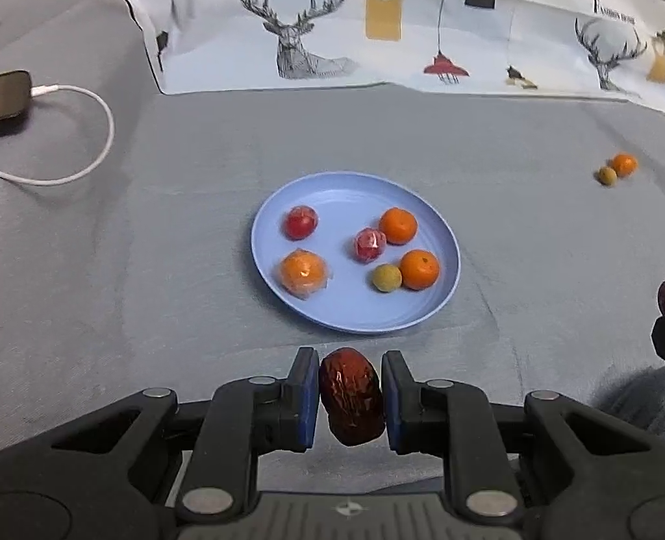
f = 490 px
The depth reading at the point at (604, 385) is 403 mm.
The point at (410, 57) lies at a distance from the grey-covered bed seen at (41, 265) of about 642 mm.
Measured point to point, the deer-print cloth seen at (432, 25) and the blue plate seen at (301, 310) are 583 mm apart.
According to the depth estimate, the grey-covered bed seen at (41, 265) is 296 mm from the camera.
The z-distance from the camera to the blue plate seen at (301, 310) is 400 mm.
